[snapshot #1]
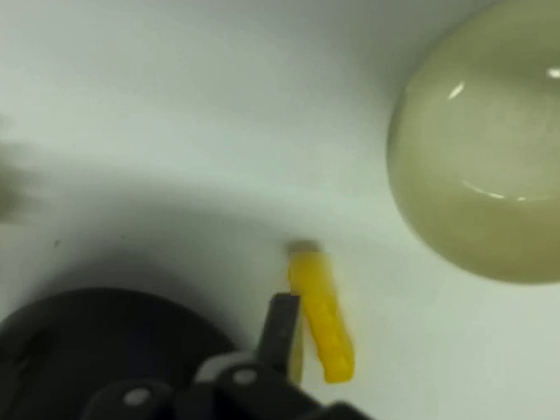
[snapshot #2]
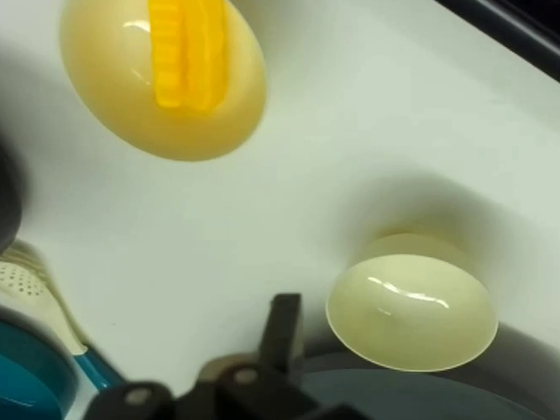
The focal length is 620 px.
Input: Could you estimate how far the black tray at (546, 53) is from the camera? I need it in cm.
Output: 20.2 centimetres.
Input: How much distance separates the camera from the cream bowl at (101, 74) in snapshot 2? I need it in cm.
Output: 26.3 centimetres.
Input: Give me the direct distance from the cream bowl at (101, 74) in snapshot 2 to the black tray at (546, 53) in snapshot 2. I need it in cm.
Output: 17.3 centimetres.
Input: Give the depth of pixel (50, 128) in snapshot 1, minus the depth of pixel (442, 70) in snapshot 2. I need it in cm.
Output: -4.4 centimetres.
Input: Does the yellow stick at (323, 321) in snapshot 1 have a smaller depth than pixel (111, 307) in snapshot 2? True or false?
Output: True.
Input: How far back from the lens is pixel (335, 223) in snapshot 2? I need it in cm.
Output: 31.6 centimetres.
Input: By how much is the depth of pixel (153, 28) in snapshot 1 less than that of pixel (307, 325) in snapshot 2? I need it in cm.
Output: 18.9 centimetres.
